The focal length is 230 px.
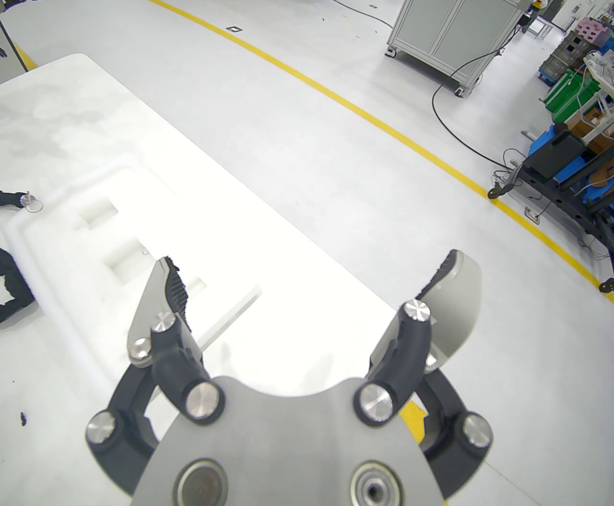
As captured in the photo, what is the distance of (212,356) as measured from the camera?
0.283 m

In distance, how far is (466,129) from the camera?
1838mm

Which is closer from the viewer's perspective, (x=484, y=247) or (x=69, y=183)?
(x=69, y=183)

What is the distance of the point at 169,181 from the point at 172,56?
6.364 ft

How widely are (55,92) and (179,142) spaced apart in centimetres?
31.4

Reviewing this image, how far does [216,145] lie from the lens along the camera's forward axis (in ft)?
4.161

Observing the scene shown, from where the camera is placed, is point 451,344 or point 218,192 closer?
point 451,344

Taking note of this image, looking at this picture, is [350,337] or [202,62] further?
[202,62]

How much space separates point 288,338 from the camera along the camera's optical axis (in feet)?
1.010

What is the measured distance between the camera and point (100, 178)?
1.095 ft

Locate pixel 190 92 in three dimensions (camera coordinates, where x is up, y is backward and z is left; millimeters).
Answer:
(1003, -1452, 688)

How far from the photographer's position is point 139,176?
0.346m

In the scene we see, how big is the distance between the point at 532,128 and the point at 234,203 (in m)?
3.388

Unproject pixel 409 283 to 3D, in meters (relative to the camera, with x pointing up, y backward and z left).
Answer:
(-0.181, -1.066, -0.537)

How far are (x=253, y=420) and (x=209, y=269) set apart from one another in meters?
0.267

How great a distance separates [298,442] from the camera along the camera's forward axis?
0.169 feet

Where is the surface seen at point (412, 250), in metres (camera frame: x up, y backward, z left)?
(-0.023, -1.157, -0.598)

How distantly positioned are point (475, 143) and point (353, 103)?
1062 mm

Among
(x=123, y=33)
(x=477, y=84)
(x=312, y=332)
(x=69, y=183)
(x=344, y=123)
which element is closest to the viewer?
(x=312, y=332)

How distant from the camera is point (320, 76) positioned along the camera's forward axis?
1797 mm

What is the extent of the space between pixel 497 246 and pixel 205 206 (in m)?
1.617

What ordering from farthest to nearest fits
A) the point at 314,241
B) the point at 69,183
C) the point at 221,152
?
the point at 221,152 > the point at 314,241 > the point at 69,183

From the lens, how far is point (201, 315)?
0.275 meters
